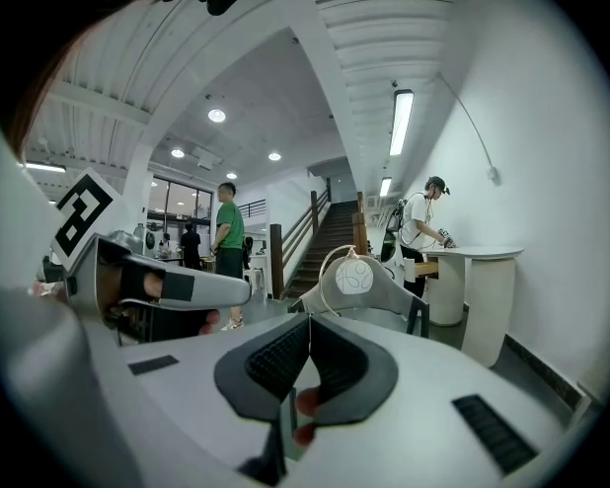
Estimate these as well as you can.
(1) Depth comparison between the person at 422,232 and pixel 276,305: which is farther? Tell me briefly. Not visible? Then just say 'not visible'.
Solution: Measured from the camera, the farther of the person at 422,232 and pixel 276,305 is pixel 276,305.
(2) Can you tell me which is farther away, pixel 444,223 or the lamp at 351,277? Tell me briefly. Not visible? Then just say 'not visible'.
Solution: Measured from the camera, the farther of pixel 444,223 and the lamp at 351,277 is pixel 444,223.
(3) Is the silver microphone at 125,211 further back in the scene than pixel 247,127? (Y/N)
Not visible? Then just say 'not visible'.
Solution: not visible
